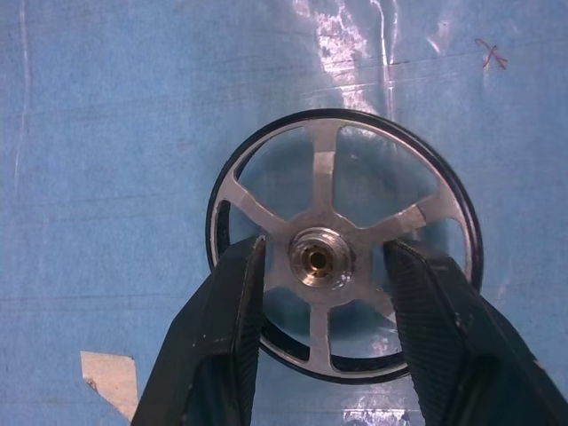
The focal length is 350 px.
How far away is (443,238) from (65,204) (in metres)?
0.154

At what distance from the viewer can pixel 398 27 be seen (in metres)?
0.121

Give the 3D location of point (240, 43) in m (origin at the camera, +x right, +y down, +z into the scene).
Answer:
(-0.017, -0.066, 0.131)

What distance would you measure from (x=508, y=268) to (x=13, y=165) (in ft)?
0.675

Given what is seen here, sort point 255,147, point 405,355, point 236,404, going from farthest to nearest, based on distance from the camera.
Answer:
point 255,147, point 405,355, point 236,404

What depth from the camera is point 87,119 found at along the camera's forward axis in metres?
0.144

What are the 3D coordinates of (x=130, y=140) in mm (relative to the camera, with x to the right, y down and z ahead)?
(-63, -32, 141)

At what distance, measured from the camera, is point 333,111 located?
0.338ft

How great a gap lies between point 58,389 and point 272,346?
0.112m

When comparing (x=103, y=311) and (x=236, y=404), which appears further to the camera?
(x=103, y=311)

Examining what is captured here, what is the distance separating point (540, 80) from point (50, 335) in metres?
0.222

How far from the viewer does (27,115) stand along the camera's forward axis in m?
0.149

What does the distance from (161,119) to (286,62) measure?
5.4 cm

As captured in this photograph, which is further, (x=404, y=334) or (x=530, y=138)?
(x=530, y=138)

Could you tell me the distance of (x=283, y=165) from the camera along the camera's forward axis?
13.0 cm

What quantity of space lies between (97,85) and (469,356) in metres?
0.158

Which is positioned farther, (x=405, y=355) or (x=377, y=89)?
(x=377, y=89)

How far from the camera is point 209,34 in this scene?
0.132 metres

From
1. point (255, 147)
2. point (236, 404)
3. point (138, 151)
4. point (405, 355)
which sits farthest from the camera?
point (138, 151)

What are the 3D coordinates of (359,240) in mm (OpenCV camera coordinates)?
(21, 7, 100)

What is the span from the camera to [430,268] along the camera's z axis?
0.251 ft

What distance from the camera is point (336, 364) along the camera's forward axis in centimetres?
12.0

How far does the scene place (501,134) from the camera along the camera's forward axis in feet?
0.388
